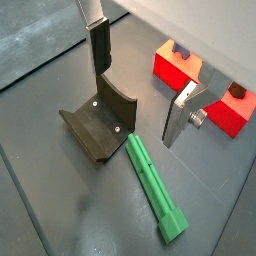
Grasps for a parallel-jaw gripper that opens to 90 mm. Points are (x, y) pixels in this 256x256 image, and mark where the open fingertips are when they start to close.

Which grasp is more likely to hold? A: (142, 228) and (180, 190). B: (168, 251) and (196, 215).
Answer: A

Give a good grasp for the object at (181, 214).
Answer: [[142, 196], [161, 177]]

